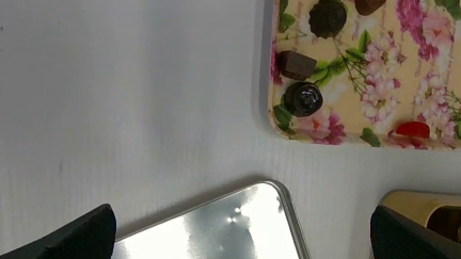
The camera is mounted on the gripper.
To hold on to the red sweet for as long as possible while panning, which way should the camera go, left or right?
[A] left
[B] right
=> B
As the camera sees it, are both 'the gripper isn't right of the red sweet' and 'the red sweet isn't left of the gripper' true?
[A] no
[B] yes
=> B
